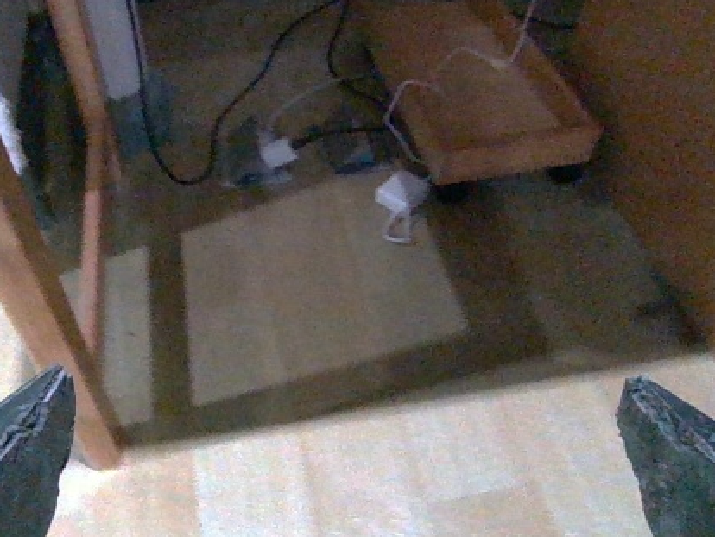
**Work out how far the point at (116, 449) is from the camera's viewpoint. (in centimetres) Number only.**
73.0

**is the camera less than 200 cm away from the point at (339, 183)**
Yes

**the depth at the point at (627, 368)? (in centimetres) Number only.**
89.1

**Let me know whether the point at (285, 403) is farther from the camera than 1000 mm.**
No

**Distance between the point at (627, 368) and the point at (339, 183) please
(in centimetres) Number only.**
47.3

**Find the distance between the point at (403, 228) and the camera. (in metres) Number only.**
1.013

